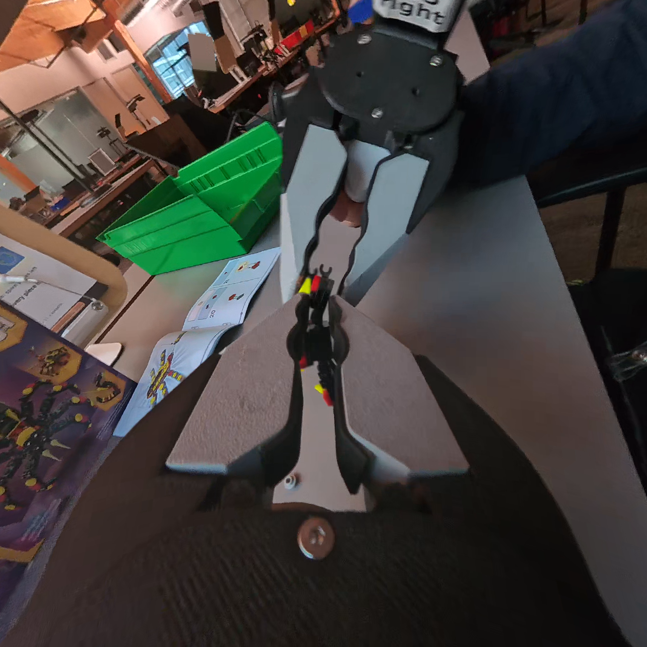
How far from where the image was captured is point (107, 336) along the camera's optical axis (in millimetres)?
476

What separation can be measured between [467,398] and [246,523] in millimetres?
61

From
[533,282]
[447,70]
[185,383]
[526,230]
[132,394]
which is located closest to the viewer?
[185,383]

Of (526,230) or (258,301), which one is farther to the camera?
(258,301)

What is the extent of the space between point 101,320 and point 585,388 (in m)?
0.44

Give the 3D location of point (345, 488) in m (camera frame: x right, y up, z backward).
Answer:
(0.012, -0.089, -0.163)

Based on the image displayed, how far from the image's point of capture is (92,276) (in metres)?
0.38

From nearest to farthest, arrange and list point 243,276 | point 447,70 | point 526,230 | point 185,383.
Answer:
point 185,383, point 447,70, point 526,230, point 243,276

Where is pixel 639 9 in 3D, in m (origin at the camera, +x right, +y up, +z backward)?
(0.218, 0.217, -0.214)

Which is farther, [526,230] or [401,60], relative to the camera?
[526,230]

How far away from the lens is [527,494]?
2.35 inches

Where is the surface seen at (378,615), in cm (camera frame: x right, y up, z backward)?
(0.8, -4.0, -4.2)

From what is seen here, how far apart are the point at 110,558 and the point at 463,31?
0.86 m

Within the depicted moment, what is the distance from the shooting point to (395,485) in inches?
2.40

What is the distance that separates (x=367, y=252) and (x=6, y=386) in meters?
0.29

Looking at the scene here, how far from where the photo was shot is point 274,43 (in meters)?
3.82

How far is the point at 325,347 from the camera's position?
139 millimetres

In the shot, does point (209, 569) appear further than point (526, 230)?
No

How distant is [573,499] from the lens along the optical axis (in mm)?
122

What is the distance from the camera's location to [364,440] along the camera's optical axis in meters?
0.07

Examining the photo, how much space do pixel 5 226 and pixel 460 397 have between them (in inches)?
19.90

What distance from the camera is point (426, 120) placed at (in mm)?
160

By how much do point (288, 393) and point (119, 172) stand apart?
17.505ft
